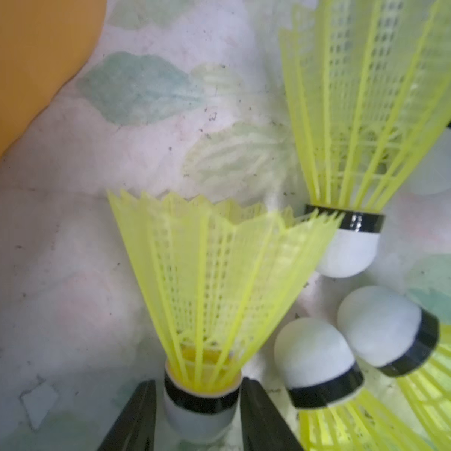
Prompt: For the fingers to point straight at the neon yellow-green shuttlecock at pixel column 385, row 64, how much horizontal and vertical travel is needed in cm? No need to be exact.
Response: 6 centimeters to the right, 10 centimeters up

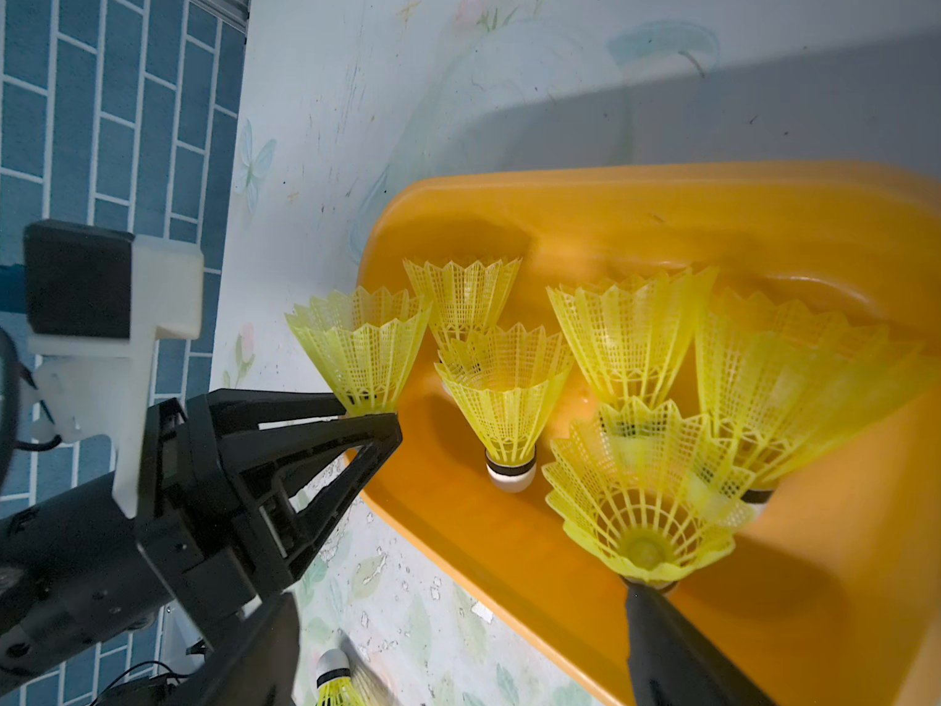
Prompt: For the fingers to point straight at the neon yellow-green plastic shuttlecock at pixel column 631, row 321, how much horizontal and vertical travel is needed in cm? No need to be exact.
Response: 7 centimeters to the right, 3 centimeters up

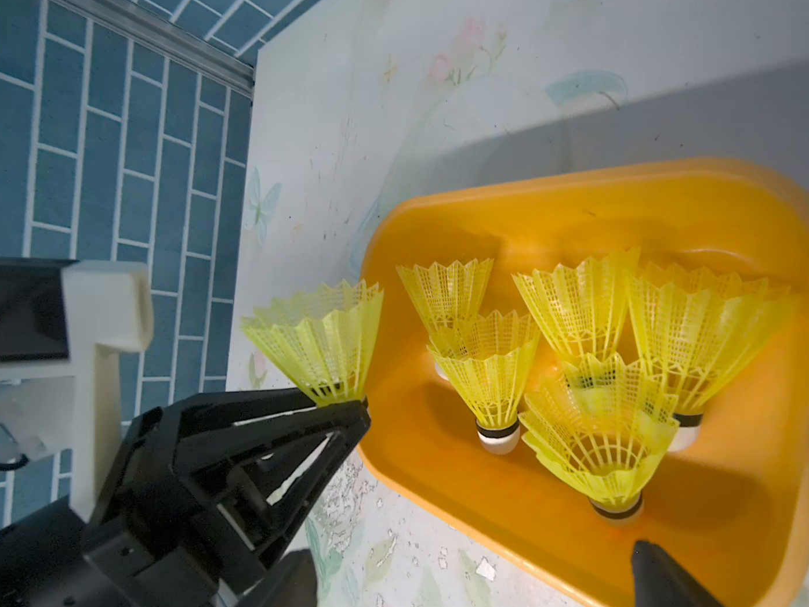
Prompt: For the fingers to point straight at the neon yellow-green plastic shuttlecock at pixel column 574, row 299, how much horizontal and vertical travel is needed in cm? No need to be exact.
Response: 5 centimeters to the right, 2 centimeters up

